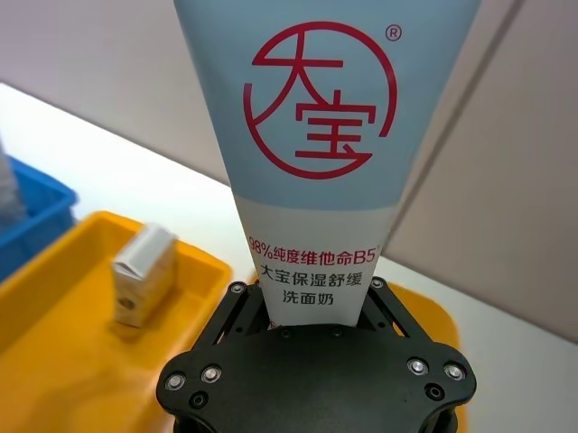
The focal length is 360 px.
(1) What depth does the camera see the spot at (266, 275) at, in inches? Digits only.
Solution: 4.6
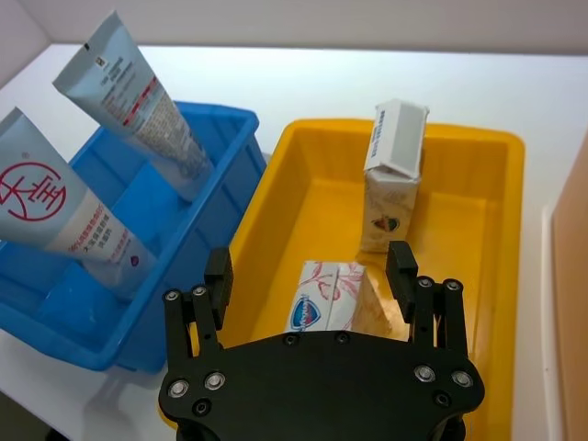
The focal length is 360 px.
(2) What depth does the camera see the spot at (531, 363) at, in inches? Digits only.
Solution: 9.5
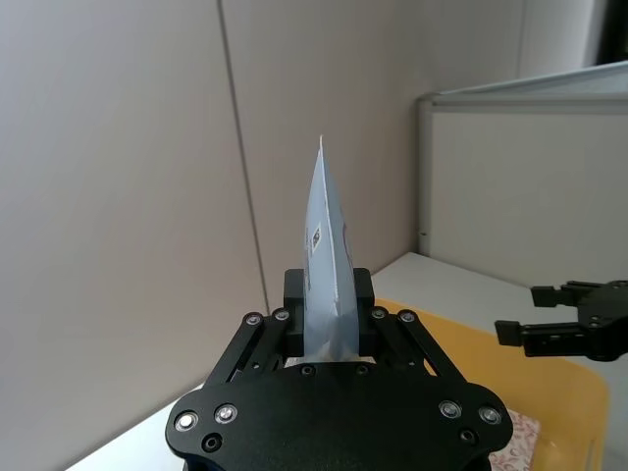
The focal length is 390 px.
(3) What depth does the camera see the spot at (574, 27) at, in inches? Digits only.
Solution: 49.2
